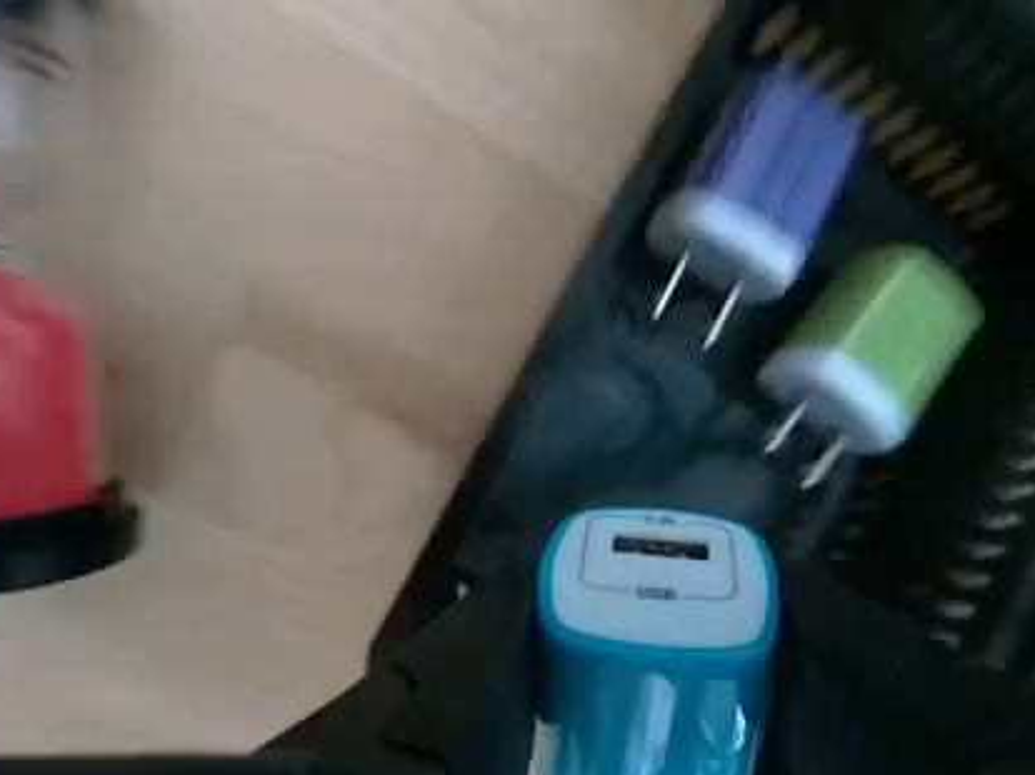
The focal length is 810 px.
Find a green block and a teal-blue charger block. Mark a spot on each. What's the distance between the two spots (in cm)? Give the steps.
Green block: pixel (881, 338), depth ≈ 17.5 cm
Teal-blue charger block: pixel (656, 656), depth ≈ 8.3 cm
Gap in the image plane ≈ 7.4 cm
Depth gap = 17.5 - 8.3 = 9.2 cm
Distance = √(gap in the image plane² + depth gap²) = √(7.4² + 9.2²) = 11.8 cm
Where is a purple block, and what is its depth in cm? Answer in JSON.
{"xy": [758, 173], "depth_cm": 15.9}
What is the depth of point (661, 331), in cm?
18.6
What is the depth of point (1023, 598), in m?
0.174
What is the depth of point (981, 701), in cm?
6.6
